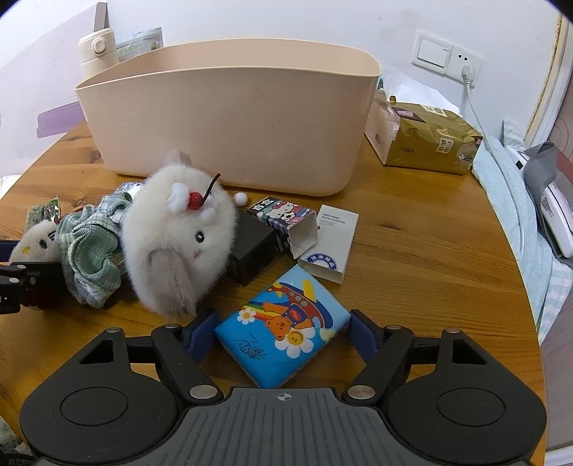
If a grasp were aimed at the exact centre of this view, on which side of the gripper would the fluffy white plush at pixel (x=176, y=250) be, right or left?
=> left
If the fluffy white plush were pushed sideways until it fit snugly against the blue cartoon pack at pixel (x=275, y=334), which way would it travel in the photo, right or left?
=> right
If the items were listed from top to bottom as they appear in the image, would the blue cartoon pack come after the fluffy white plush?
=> yes
